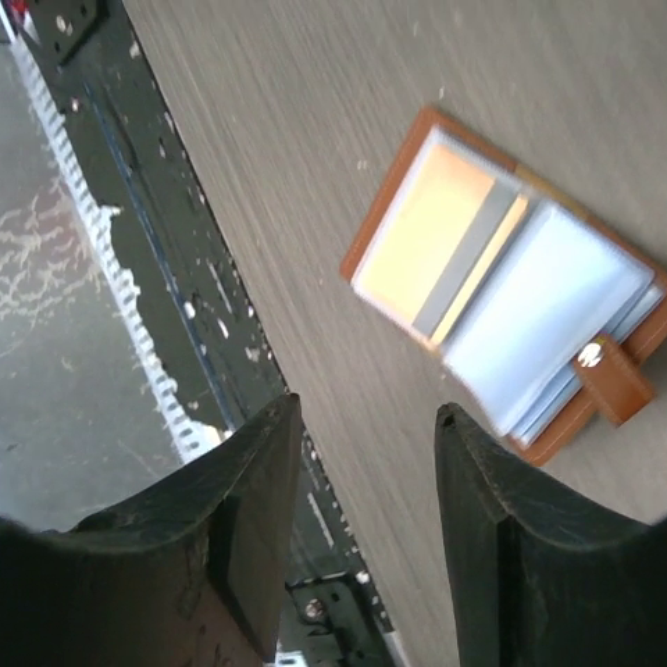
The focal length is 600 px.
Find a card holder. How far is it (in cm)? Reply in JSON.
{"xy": [456, 218], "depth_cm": 29.0}
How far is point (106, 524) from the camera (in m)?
0.074
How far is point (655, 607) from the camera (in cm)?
4.0
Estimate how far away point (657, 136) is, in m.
0.249
